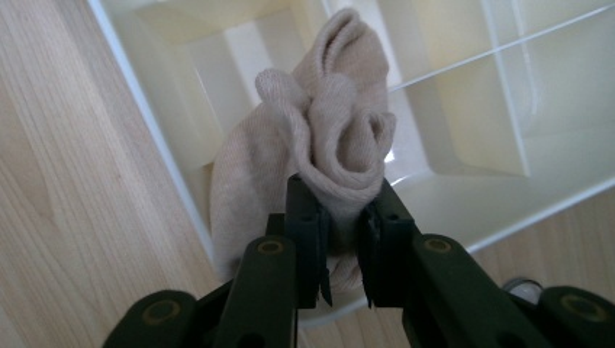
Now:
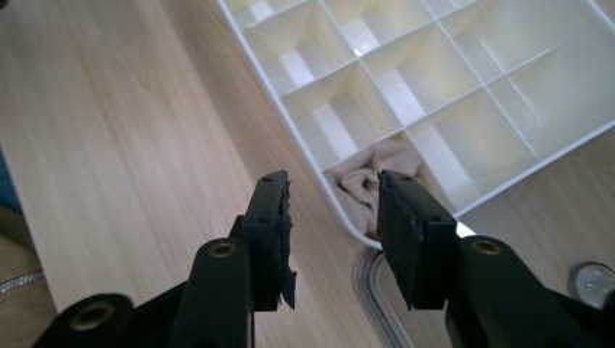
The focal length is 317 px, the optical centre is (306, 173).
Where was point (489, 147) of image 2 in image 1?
[468, 137]
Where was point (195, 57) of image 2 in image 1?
out of view
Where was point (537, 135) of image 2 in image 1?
[526, 126]
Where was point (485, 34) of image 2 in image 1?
out of view
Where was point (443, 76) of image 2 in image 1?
[437, 16]
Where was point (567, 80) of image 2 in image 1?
[601, 64]
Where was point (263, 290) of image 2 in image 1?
on the gripper
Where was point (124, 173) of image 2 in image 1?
out of view
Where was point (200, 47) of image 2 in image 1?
out of view
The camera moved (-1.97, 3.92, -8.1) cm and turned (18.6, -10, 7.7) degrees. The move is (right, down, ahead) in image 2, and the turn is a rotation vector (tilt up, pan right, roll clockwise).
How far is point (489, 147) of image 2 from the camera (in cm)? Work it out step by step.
Same point in image 1: (468, 137)
Lens distortion: small
Without the rotation = (468, 137) rotated by (-18.6, 10, -7.7) degrees = (547, 214)
Shift in y = 214 - 147 = 67 px
Pixels from centre = 214 - 173 = 41 px
Depth = (focal length * move down - pixels from centre * move ahead) / shift = (317 * 3.92 - 41 * (-8.1)) / 67 = (1242.64 - (-332.1)) / 67 = 1574.74 / 67 = 23.5 cm
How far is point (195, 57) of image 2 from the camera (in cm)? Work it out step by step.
Same point in image 1: out of view, so can't triangulate
Depth by eye: about 27.1 cm
